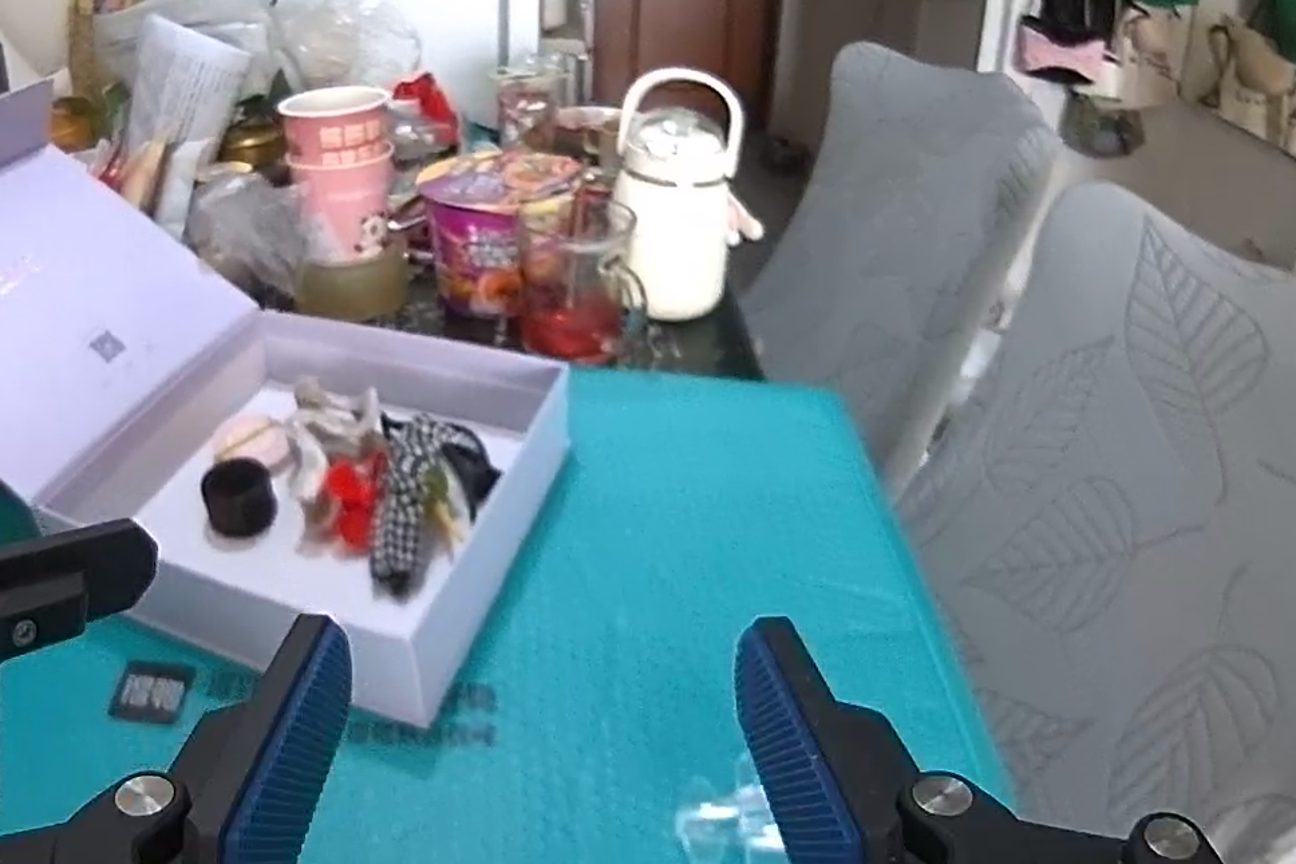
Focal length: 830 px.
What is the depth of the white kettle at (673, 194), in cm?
64.0
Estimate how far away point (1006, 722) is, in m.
0.427
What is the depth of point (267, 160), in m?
0.704
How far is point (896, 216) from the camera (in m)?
0.803
